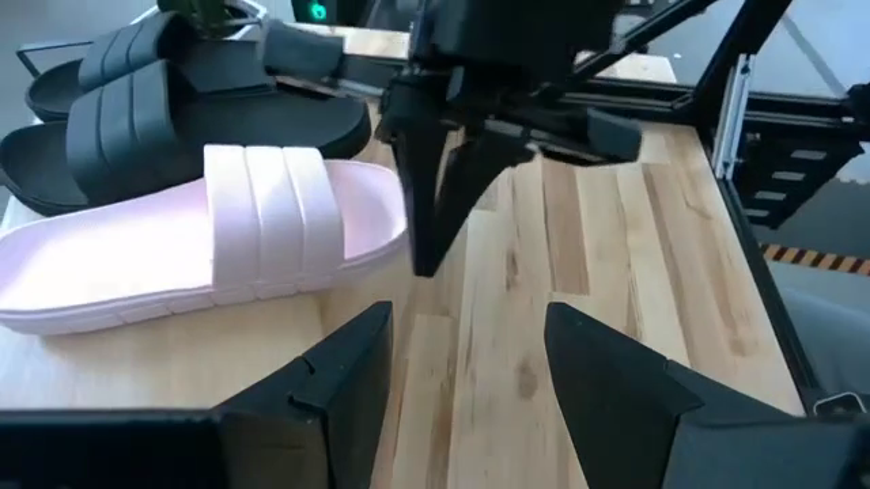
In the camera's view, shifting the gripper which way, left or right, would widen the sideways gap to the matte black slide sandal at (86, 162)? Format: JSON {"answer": "right"}
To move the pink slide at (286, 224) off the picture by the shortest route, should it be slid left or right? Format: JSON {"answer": "left"}
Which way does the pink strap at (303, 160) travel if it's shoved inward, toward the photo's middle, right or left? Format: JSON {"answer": "right"}
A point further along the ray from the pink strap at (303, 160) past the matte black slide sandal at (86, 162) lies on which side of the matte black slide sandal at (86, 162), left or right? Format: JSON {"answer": "left"}
